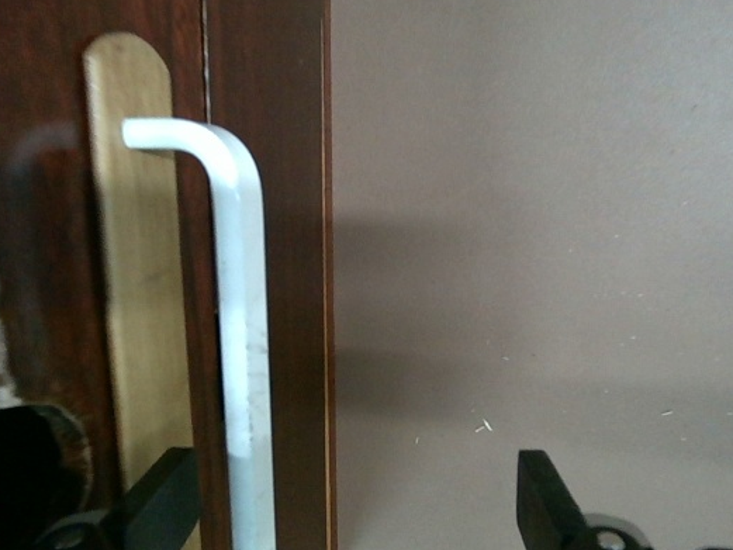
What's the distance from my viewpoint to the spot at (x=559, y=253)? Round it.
about 10 inches
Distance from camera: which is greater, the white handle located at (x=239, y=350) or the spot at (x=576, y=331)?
the spot at (x=576, y=331)
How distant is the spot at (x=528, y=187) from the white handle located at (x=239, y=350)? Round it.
about 7 inches
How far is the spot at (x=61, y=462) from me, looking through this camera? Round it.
about 5 inches
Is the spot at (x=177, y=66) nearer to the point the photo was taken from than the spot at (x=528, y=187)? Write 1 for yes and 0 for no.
1
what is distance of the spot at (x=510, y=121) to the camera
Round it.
about 10 inches
